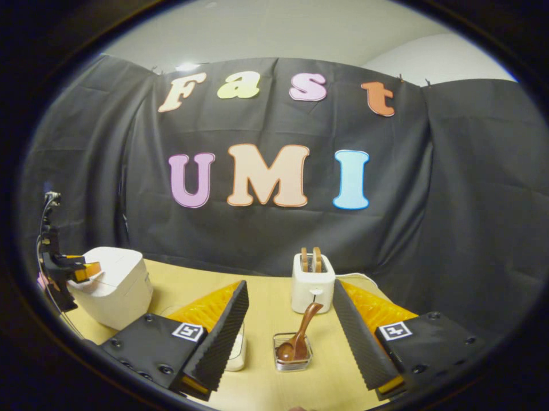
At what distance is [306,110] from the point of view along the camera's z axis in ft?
2.589

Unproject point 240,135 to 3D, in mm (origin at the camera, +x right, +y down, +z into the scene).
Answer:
(-167, -375, 802)

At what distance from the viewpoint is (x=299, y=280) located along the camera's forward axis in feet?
1.585

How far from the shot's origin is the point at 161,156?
80.6 cm

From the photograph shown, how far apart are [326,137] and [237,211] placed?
1.899 feet

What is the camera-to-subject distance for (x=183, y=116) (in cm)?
78.8

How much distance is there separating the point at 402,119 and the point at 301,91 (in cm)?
59.5

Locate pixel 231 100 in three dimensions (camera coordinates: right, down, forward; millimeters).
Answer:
(-239, -615, 783)

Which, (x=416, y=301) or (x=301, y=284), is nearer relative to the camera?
(x=301, y=284)

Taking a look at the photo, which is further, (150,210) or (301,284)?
(150,210)

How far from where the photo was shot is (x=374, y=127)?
759 millimetres

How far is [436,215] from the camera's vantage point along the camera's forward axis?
66.2 cm

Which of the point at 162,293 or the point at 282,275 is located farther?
the point at 282,275

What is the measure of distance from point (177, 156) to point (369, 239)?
1.055m

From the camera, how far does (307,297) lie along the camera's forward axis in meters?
0.476

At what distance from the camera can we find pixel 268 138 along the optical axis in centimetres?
80.5

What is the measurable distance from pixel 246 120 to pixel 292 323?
0.963 metres
